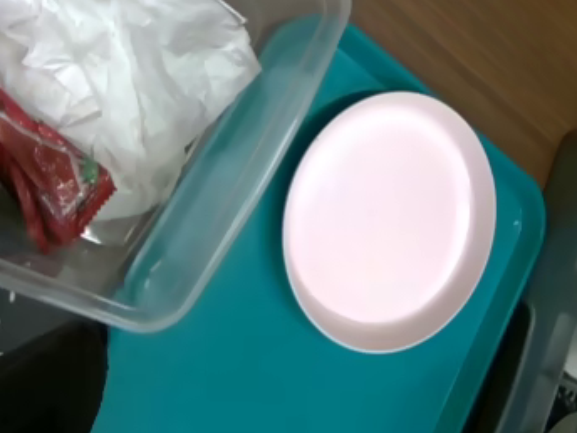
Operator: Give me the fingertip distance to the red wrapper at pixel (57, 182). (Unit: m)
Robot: The gap from the gripper tips to the red wrapper at pixel (57, 182) is around 0.217 m.
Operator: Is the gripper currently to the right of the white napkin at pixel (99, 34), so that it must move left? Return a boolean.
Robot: true
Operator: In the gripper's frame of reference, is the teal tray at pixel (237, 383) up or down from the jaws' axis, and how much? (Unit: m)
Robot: The TCP, moving up or down in the gripper frame to center on the teal tray at pixel (237, 383), needs to go 0.219 m down.
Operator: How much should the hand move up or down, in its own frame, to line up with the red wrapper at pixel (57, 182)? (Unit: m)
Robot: The TCP, moving up or down in gripper coordinates to center on the red wrapper at pixel (57, 182), needs to go 0.051 m down.
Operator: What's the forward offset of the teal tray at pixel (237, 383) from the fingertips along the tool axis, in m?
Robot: Ignoring sideways offset, the teal tray at pixel (237, 383) is ahead of the fingertips along the gripper's axis by 0.184 m.
